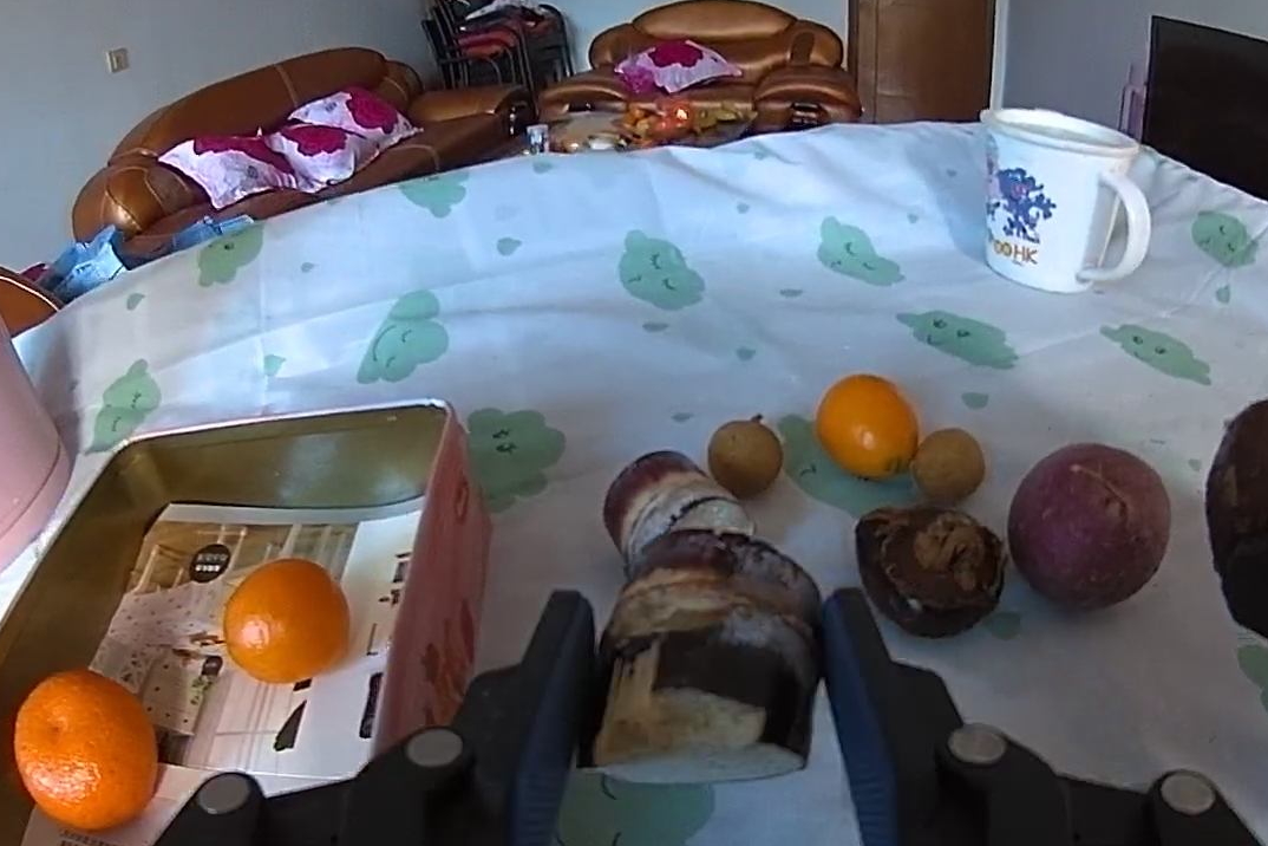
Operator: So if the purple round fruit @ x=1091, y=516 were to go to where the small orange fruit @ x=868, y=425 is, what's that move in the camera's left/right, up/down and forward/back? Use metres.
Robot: 0.048 meters to the left; 0.024 meters up; 0.070 meters forward
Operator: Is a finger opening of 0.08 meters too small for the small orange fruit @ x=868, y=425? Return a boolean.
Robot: false
